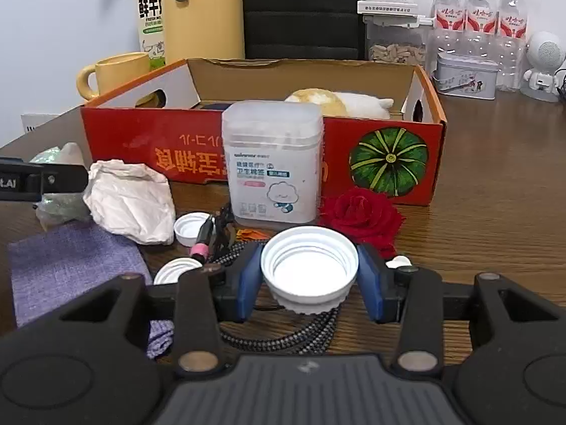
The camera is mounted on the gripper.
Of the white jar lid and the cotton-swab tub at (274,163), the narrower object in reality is the white jar lid.
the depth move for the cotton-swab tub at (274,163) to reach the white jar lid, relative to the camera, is closer
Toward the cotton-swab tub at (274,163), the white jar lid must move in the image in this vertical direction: up.
